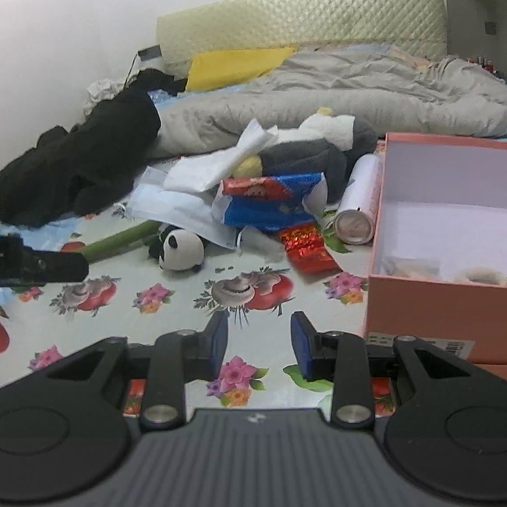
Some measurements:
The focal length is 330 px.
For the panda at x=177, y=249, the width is 58 millimetres.
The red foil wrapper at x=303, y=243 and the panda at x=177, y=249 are 167 millimetres apart.
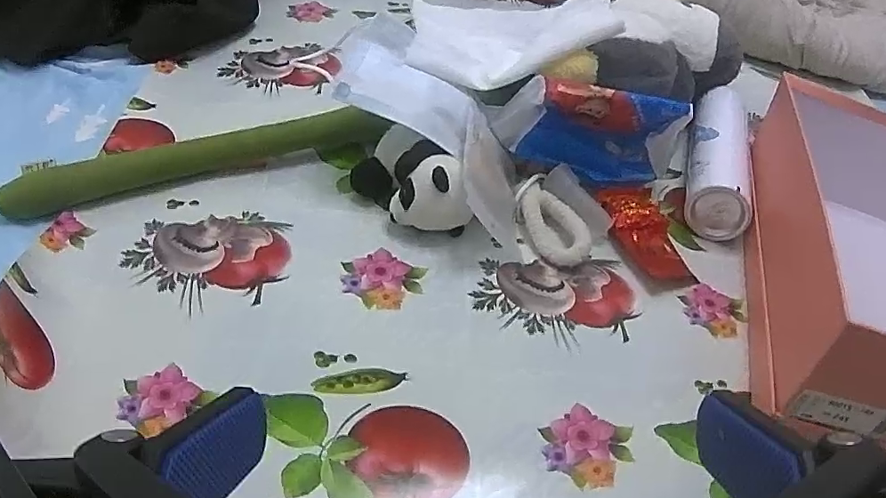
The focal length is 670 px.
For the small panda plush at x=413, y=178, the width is 62 millimetres.
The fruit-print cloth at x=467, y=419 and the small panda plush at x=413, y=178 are 178 millimetres apart.
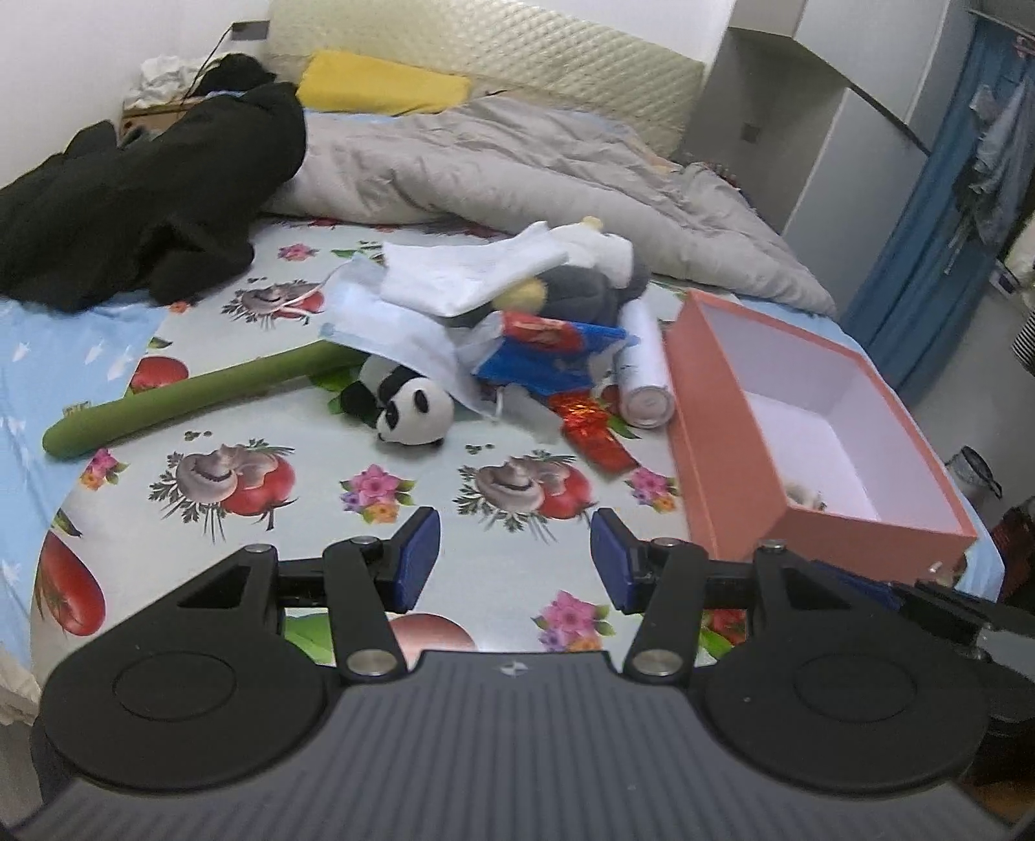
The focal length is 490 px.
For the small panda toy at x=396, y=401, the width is 61 millimetres.
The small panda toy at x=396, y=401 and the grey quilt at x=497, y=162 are 593 millimetres apart.
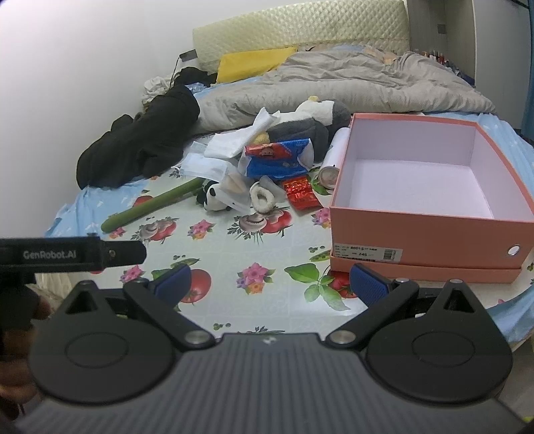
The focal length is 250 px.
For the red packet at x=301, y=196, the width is 56 millimetres.
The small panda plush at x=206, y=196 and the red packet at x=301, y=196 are 208 millimetres apart.
